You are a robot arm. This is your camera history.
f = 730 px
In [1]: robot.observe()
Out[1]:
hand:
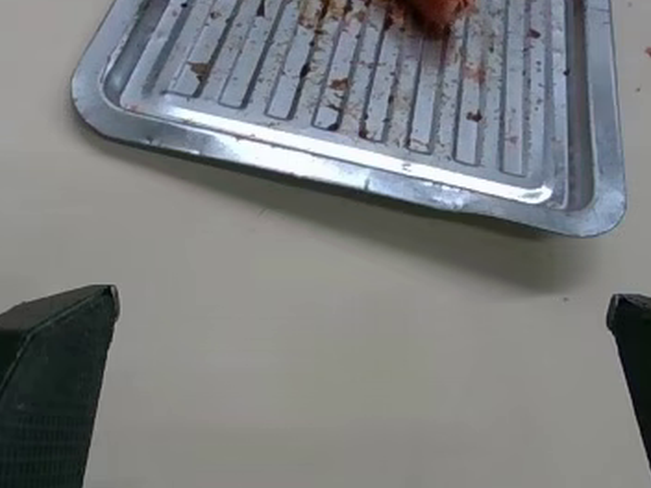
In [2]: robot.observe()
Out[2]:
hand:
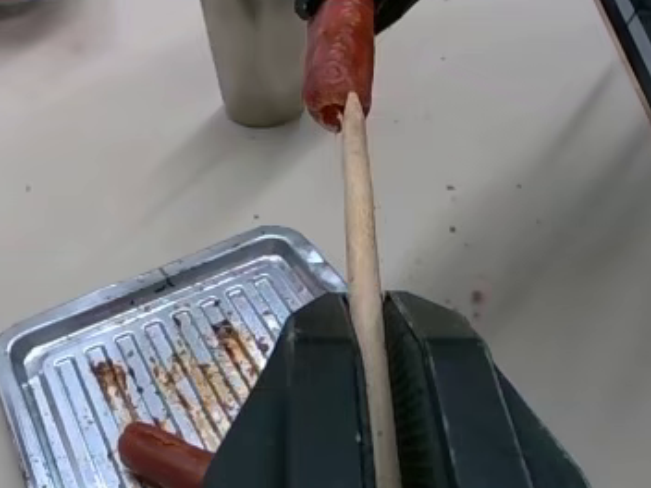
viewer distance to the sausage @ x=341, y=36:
17 centimeters
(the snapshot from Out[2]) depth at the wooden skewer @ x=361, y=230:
11 centimeters
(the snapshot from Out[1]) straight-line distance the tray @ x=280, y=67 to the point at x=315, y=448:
11 centimeters
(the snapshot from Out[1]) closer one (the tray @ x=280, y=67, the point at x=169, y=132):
the point at x=169, y=132
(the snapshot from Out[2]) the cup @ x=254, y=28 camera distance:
37 centimeters
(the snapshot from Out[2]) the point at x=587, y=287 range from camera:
32 centimeters
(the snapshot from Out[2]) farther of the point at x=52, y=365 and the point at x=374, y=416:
the point at x=52, y=365
